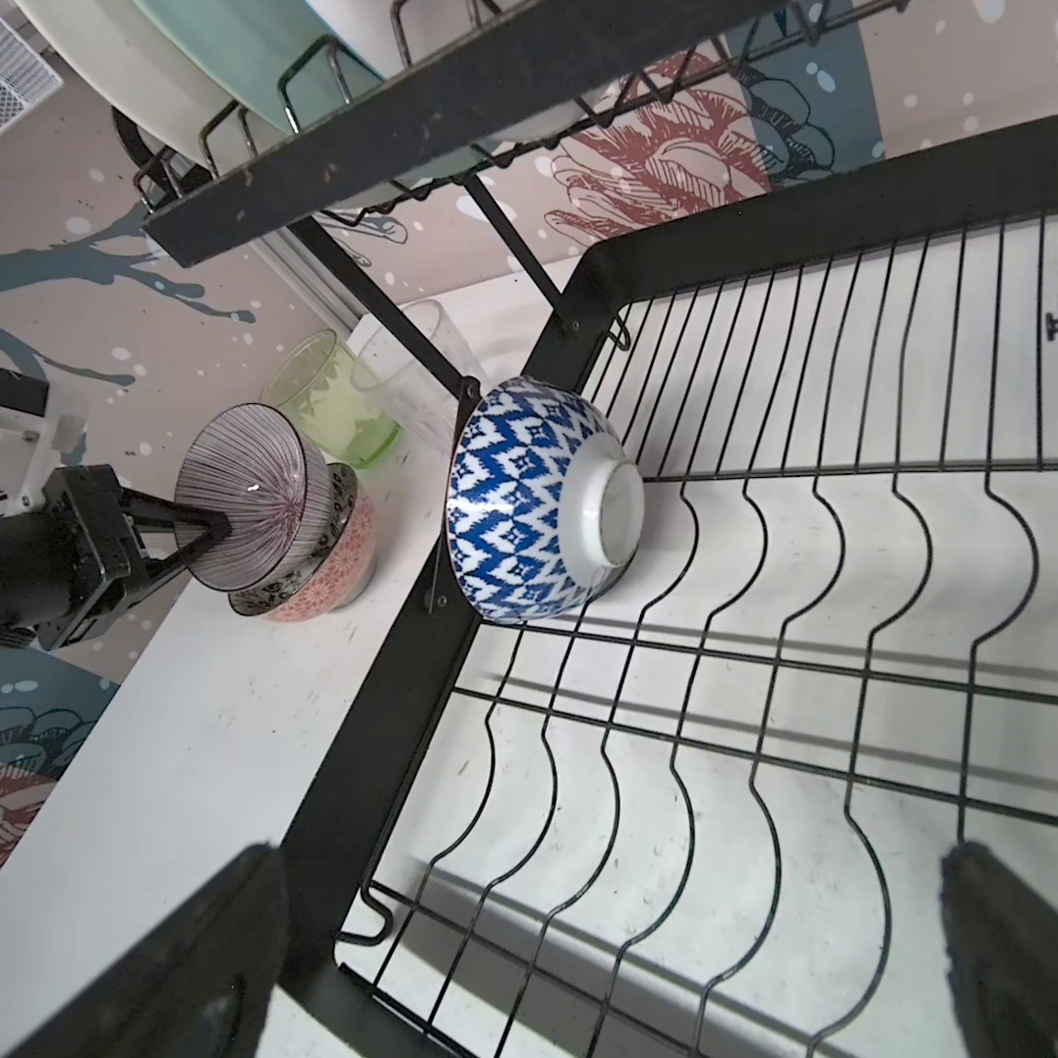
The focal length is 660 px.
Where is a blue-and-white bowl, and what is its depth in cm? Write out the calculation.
Pixel: (520, 499)
Edge pixels: (445, 499), (644, 499)
Apparent span = 644 - 445 = 199 px
Physical span ≈ 9.2 cm
Depth = focal length * physical span / apparent span = 660 * 9.2 / 199 = 30.5 cm
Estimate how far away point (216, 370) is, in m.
0.729
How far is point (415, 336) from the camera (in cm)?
32.4
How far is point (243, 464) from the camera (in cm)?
44.2
